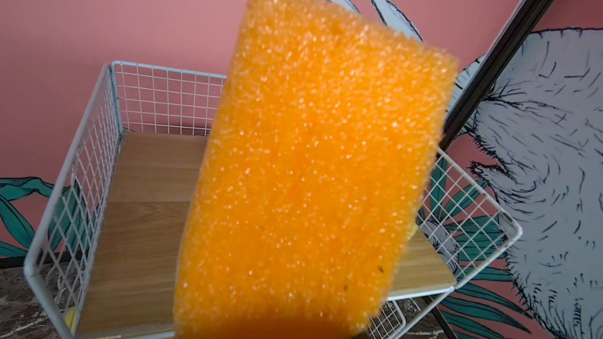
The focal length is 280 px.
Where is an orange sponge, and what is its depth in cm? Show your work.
Position in the image: (319, 158)
Opposite edges: (199, 181), (405, 238)
Size in the image = √((405 - 199)² + (238 - 181)²) = 214 px
Physical size ≈ 5.7 cm
Distance = focal length × physical size / size in the image = 280 × 5.7 / 214 = 7.5 cm
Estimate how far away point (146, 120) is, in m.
0.506
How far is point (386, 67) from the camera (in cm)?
7.1
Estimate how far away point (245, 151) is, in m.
0.072
